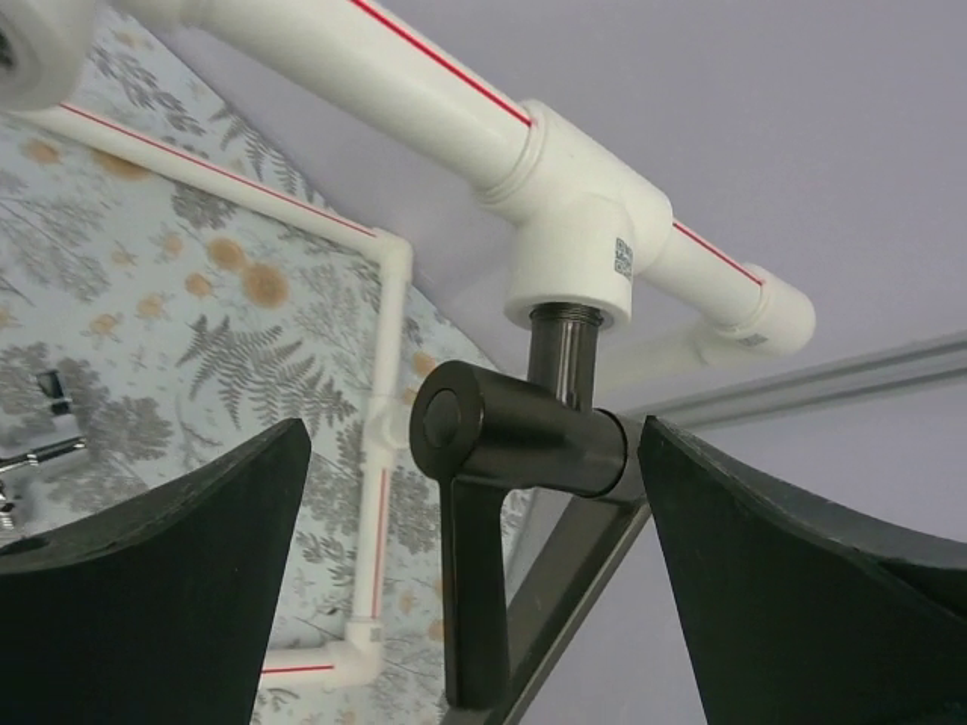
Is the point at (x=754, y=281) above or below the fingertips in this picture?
above

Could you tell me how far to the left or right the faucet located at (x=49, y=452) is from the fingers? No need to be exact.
27 centimetres left

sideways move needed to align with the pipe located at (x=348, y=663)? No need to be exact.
10 centimetres left

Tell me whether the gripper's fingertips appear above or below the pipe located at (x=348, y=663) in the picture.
above

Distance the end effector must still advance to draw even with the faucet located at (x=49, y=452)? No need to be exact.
roughly 11 centimetres

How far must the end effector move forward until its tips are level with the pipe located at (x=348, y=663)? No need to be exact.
roughly 3 centimetres

